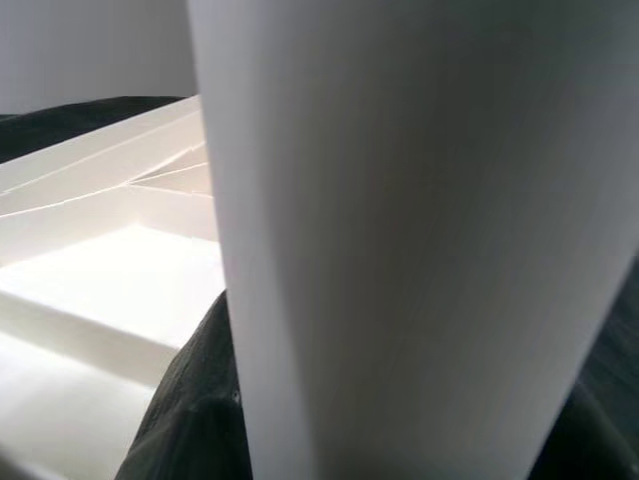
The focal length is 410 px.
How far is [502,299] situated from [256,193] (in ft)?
0.12

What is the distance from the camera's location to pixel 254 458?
66 mm

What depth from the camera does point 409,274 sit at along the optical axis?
0.05m

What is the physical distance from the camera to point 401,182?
0.05 meters

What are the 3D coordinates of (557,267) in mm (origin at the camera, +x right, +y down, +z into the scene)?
(32, 4, 53)

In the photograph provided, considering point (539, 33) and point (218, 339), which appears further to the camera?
point (218, 339)

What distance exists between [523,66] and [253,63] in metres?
0.03

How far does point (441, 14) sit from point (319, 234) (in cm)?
2.9

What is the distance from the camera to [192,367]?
0.06 meters

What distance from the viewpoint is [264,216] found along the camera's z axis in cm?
5.7

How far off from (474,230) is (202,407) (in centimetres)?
4.6

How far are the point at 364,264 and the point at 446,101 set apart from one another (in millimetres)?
22

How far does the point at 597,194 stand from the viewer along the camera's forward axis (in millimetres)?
49

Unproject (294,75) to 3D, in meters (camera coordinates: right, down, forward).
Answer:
(-0.003, -0.019, 0.048)

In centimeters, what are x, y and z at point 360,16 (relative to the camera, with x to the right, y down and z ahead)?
(0.5, -2.3, 4.2)

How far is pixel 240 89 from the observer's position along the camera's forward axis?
5.3cm

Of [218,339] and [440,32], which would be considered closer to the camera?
[440,32]

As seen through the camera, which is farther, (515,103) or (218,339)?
(218,339)

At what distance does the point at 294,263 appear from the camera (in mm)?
56

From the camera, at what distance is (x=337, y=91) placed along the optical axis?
47mm
